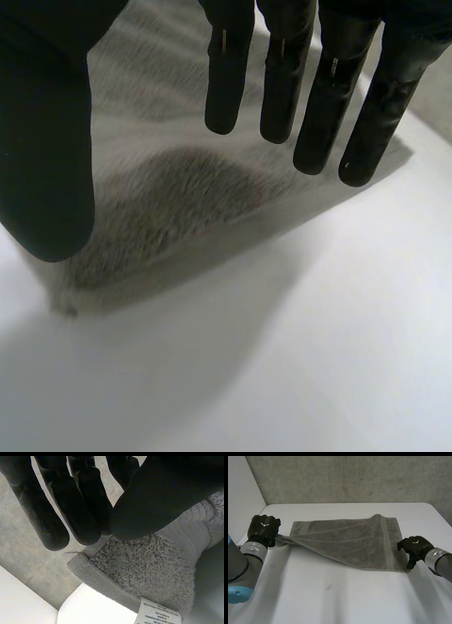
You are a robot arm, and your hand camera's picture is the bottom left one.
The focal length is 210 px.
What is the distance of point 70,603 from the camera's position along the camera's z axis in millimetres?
630

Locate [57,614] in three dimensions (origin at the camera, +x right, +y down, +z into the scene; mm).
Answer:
(-174, 240, 645)

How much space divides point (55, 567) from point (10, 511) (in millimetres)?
218

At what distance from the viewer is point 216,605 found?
217 mm

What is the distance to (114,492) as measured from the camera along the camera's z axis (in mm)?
659

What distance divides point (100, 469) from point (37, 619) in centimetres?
47.7

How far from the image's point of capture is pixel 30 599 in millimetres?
603

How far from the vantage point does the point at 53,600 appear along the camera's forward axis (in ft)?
2.253

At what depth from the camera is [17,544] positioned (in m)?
0.634

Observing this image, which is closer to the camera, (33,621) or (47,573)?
(33,621)

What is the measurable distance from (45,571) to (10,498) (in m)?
0.246

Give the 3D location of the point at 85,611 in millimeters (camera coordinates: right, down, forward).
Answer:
(-67, 178, 505)

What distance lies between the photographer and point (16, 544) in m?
0.634

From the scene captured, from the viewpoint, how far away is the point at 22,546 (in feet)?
2.093

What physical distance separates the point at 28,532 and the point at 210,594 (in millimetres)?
555

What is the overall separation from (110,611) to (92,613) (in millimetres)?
74

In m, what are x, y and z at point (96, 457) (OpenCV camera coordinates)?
(-0.046, -0.252, 0.631)

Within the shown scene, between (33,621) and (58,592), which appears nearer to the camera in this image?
(33,621)

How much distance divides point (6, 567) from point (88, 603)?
0.309 metres

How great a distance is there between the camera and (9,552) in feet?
2.079
